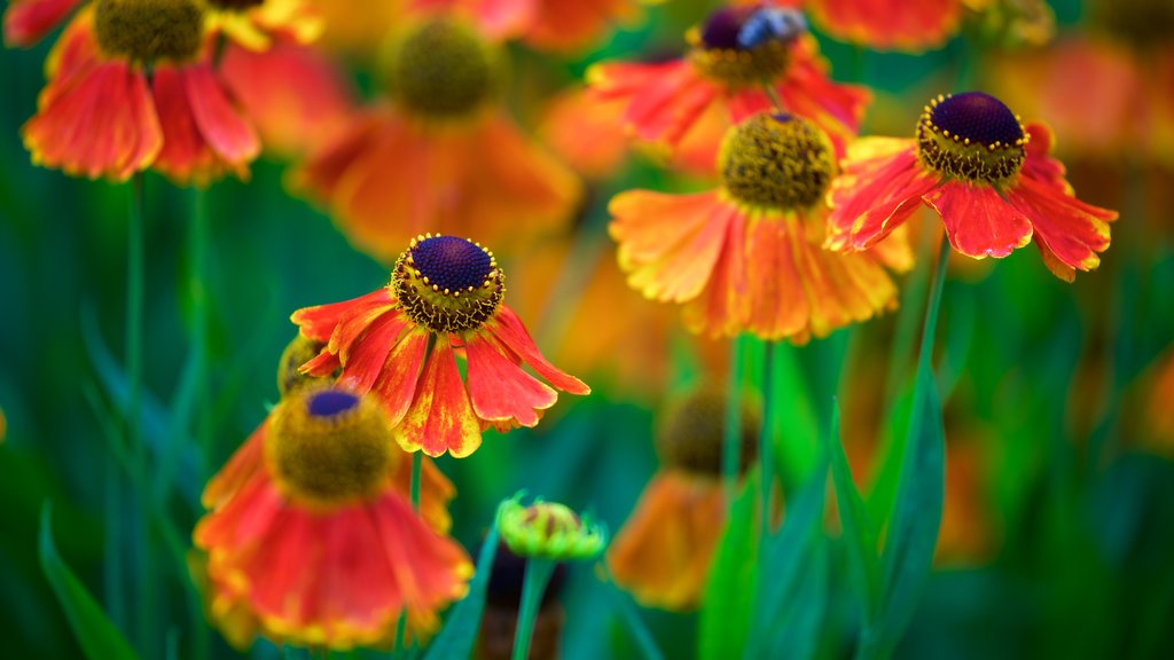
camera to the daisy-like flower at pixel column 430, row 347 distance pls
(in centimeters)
29.4 cm.
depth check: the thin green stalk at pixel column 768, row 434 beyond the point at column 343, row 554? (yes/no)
Yes.
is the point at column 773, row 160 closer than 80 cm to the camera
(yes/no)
Yes.
